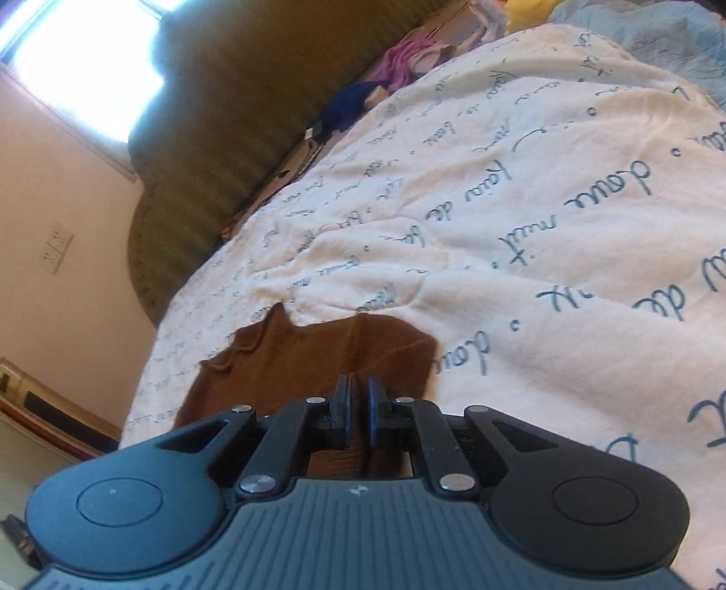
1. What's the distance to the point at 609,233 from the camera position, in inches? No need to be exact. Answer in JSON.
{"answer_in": 4}
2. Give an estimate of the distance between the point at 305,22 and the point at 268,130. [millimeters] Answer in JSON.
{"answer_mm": 537}
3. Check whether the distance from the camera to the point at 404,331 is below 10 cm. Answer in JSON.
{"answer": false}
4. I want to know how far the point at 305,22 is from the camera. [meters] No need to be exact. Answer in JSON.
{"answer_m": 1.01}
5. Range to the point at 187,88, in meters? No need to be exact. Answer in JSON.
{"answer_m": 0.91}
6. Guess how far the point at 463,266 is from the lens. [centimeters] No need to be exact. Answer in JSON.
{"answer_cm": 18}
